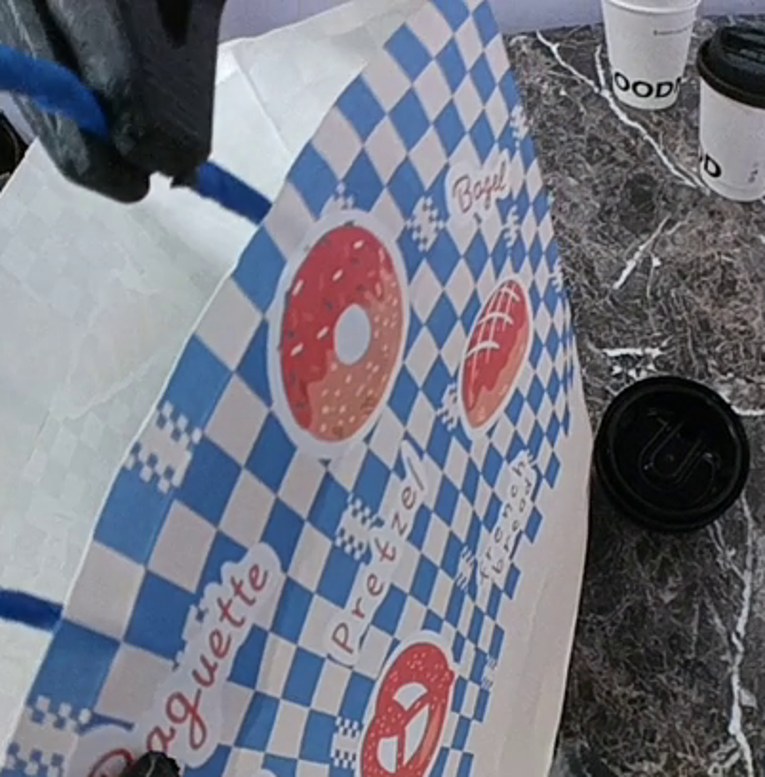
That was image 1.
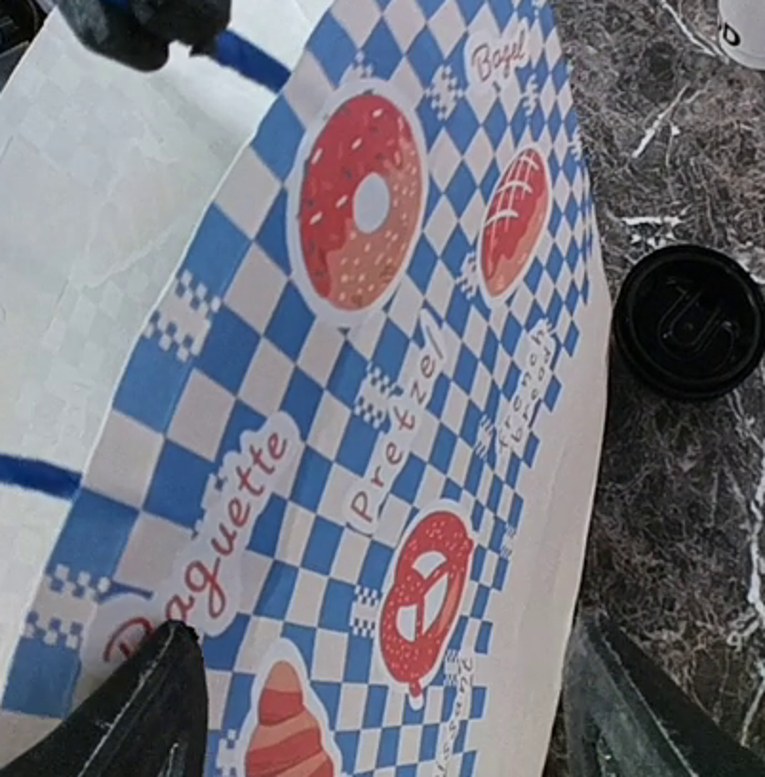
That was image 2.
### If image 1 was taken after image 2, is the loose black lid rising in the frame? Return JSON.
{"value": "no"}

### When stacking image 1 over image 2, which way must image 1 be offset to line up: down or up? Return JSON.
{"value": "up"}

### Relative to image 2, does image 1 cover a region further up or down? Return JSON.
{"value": "up"}

